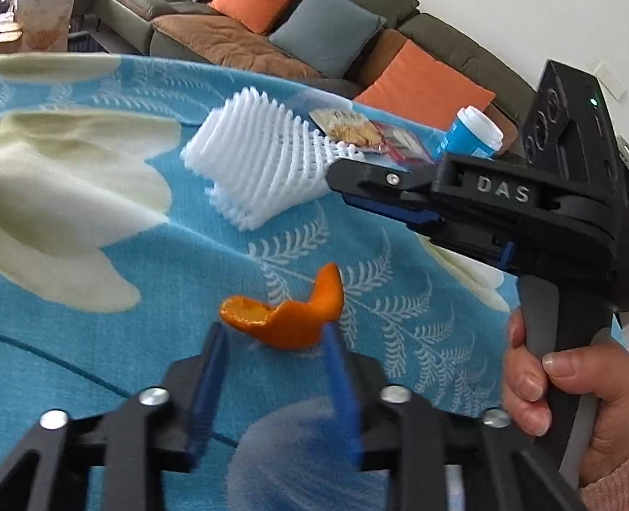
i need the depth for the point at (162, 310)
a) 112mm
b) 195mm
a
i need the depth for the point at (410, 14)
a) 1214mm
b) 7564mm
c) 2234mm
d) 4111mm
a
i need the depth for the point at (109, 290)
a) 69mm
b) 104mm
b
